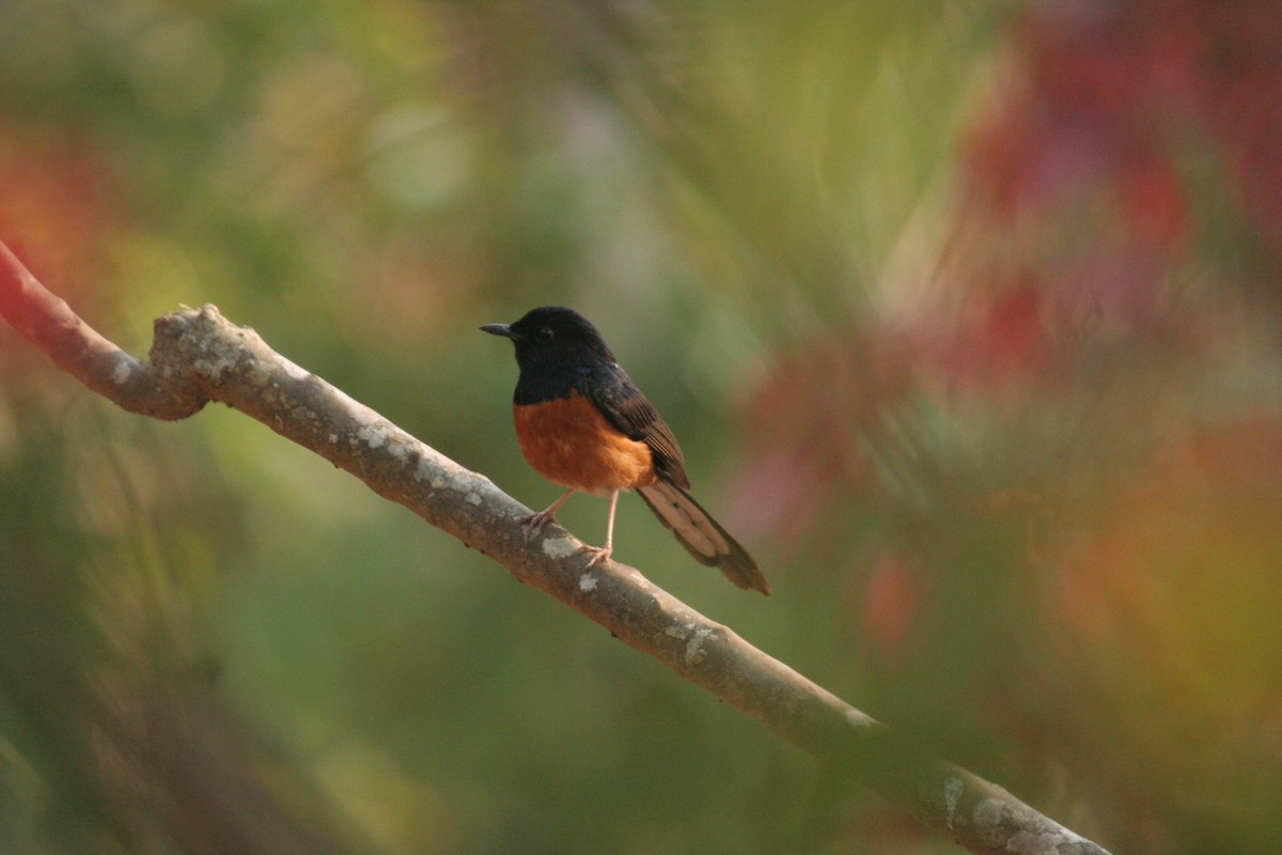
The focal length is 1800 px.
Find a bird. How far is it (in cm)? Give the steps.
Pixel: (607, 437)
Edge pixels: (509, 325), (765, 593)
Size in pixels = √((765 − 509)² + (593 − 325)²) = 371 px
Actual size ≈ 17.0 cm
Distance from the camera = focal length × actual size / size in pixels = 1800 × 17.0 / 371 = 82.5 cm
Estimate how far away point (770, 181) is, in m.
0.42
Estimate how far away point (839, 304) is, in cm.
41.9
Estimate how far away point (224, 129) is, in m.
1.01
